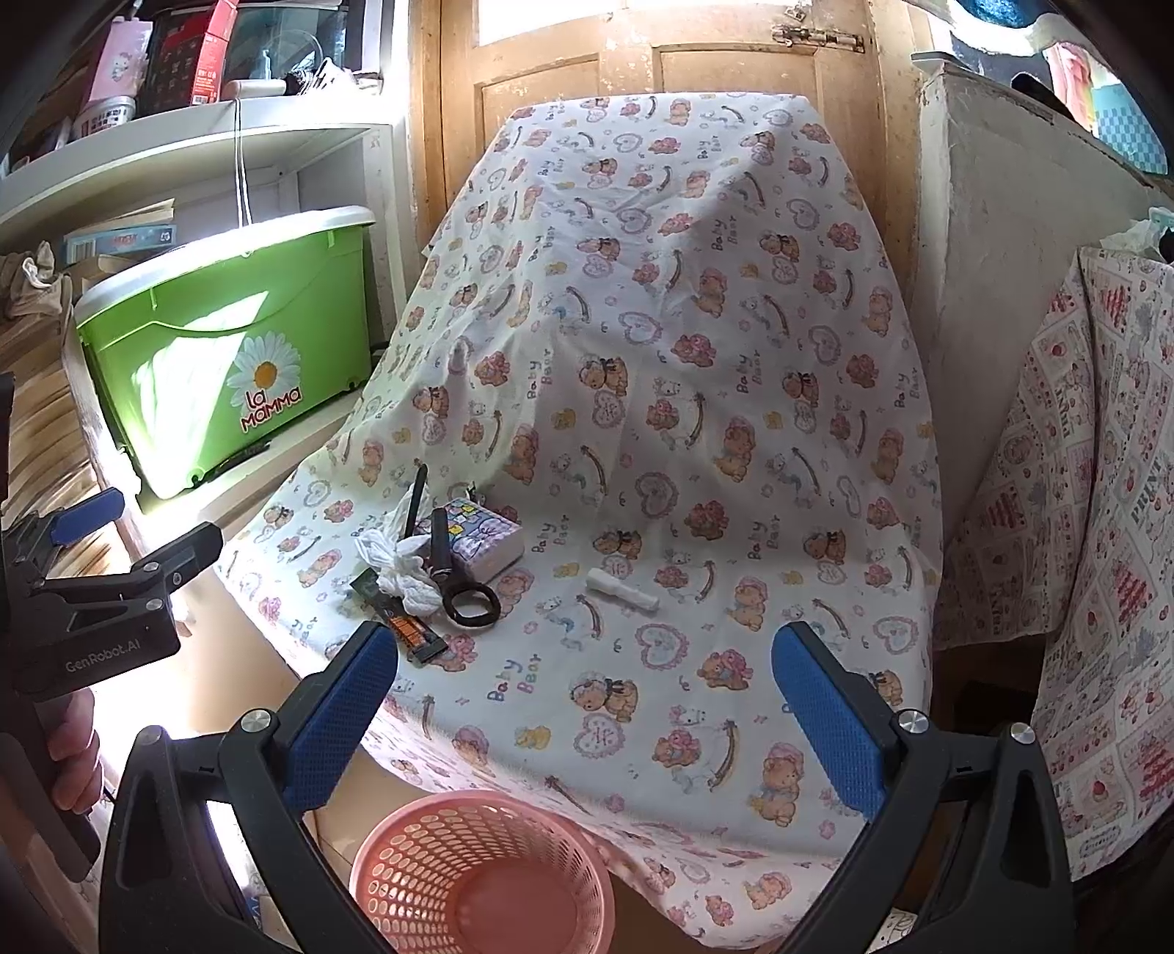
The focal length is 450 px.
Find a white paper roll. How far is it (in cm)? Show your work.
Pixel: (621, 589)
Endpoints: (586, 575), (657, 609)
Size in the image = √((657 − 586)² + (609 − 575)²) = 79 px
Actual size ≈ 5.4 cm
Depth = focal length × actual size ÷ size in the image = 450 × 5.4 ÷ 79 = 30.8 cm
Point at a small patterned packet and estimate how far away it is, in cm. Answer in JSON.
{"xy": [481, 539], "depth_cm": 31.1}
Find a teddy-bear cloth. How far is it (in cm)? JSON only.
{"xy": [660, 410], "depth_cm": 32.3}
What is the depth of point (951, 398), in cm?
35.4
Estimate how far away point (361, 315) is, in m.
0.579
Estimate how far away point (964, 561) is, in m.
0.387
